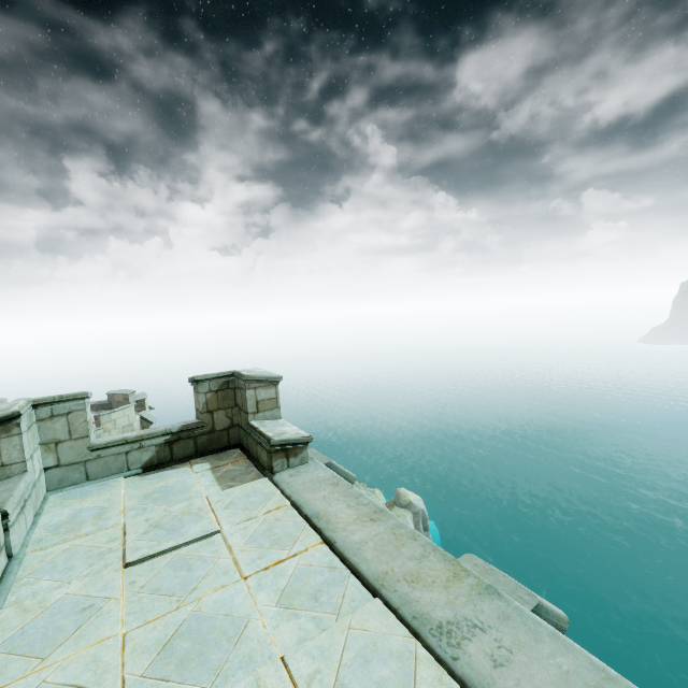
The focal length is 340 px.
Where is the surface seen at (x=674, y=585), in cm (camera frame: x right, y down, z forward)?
(3670, 2679, 3819)

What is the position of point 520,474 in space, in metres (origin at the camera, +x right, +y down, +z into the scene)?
(32.82, 24.24, 63.84)

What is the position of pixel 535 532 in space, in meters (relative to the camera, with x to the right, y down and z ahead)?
(23.46, 23.07, 42.06)

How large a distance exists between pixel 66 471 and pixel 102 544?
1900mm

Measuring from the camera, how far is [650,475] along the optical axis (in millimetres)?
58125

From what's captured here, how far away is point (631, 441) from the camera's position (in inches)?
2864

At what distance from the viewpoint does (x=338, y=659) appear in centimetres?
231

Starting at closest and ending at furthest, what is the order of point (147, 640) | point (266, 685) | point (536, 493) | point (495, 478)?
point (266, 685) < point (147, 640) < point (536, 493) < point (495, 478)

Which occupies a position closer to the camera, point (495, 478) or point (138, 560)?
point (138, 560)

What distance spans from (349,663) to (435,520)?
47684 millimetres

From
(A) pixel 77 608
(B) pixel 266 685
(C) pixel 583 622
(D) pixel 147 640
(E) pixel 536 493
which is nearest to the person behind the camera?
(B) pixel 266 685

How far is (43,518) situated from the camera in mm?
4234

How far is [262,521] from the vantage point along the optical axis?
3938mm

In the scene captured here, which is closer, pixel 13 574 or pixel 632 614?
pixel 13 574

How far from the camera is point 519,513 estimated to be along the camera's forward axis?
150 ft

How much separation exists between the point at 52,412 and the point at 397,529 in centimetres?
492

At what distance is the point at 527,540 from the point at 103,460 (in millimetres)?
49452

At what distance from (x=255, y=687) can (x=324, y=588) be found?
2.89ft

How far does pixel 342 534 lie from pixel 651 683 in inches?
1977

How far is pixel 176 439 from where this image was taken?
5727 millimetres

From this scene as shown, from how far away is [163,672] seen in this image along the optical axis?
2.32m

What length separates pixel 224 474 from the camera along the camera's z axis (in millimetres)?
5215

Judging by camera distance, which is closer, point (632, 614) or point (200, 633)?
point (200, 633)
